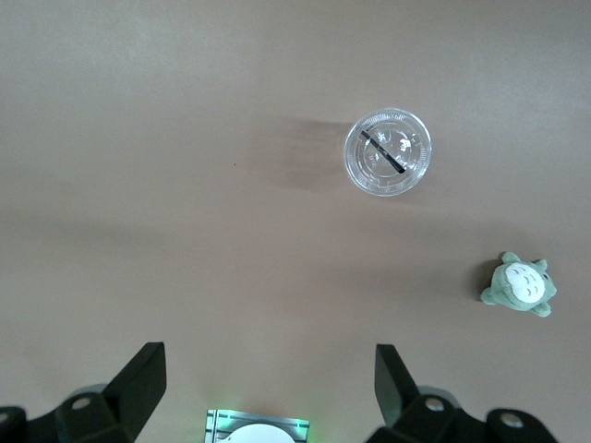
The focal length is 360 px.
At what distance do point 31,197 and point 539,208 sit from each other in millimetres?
804

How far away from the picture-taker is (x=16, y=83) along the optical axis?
0.51 metres

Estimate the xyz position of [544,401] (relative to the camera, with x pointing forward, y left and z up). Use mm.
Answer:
(679, -473, -342)

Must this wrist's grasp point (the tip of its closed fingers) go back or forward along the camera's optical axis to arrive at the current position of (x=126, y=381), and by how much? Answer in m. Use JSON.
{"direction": "back", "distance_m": 0.046}

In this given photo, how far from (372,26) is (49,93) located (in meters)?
0.47

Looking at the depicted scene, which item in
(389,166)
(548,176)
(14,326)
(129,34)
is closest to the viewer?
(389,166)

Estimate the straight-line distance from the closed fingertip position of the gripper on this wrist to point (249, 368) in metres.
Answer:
0.54

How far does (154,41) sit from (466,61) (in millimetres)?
439

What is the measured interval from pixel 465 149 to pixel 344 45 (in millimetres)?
238

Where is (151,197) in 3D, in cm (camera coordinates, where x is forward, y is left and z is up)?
(55.6, 22.8, 3.9)

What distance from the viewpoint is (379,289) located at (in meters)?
0.61

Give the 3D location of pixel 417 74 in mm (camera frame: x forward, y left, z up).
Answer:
(508, -172, 213)

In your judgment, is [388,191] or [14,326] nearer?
[388,191]

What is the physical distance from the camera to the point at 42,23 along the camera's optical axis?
0.48m

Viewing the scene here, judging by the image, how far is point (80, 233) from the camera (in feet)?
1.88

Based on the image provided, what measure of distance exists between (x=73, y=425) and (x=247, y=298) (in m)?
0.52

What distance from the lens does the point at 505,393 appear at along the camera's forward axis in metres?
0.67

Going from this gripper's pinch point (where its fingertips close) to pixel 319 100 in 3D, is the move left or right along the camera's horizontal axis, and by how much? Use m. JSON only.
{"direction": "right", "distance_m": 0.043}

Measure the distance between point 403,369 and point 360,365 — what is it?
1.879ft

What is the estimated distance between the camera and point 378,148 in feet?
1.32

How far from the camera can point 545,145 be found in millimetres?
538

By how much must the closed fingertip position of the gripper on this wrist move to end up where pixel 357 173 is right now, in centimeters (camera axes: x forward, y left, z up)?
(24.3, -7.9, 11.6)

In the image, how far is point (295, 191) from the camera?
0.56 metres

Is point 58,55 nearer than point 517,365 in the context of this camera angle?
Yes

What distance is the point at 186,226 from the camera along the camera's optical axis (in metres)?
0.57

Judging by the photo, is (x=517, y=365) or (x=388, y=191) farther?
(x=517, y=365)

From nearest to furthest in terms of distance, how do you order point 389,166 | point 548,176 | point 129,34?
point 389,166
point 129,34
point 548,176
